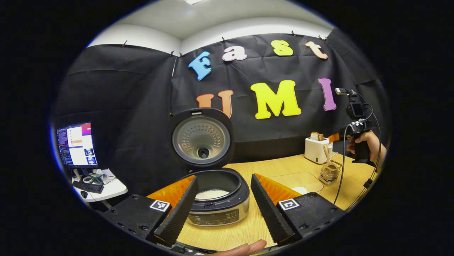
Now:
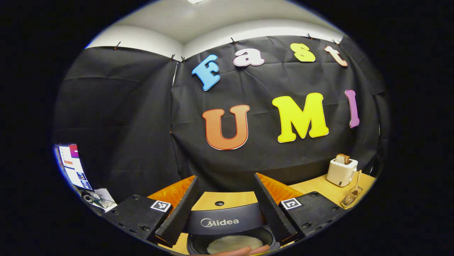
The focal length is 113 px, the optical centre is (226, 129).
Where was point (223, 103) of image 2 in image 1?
[213, 89]
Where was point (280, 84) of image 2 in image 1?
[258, 73]
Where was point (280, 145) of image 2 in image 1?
[258, 121]
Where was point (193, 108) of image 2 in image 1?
[189, 94]
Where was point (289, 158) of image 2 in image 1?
[266, 132]
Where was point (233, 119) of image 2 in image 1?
[220, 101]
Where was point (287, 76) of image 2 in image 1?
[265, 67]
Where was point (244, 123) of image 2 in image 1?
[228, 104]
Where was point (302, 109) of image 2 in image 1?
[275, 93]
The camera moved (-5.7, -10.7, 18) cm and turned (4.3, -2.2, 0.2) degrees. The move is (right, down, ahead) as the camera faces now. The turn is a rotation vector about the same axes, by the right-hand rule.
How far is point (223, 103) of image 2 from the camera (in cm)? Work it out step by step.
In image 1: (213, 89)
Lens distortion: too large to triangulate
Estimated depth ≈ 69.2 cm
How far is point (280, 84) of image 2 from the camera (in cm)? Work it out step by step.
In image 1: (258, 73)
Lens distortion: too large to triangulate
Estimated depth ≈ 56.4 cm
